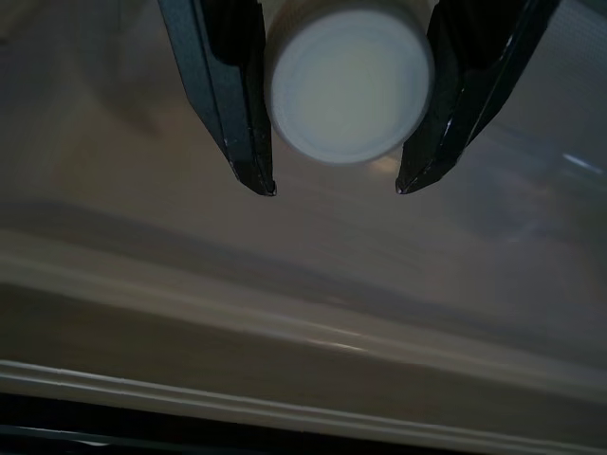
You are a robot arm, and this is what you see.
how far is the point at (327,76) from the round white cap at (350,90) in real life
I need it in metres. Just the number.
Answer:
0.005
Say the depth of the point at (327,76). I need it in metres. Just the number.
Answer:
0.073
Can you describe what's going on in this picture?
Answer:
A dark two-fingered gripper has a round object with a white top between its jaws. Below it is a dim, blurry, brownish-grey surface with a long pale edge or rim running across the lower part of the view.
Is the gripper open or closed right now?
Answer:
It is partly open, with its fingers apart on either side of a round white-topped object.
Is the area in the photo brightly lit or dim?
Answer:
It is dim, with only a few faint highlights on the surfaces.
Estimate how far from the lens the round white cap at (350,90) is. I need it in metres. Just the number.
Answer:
0.075
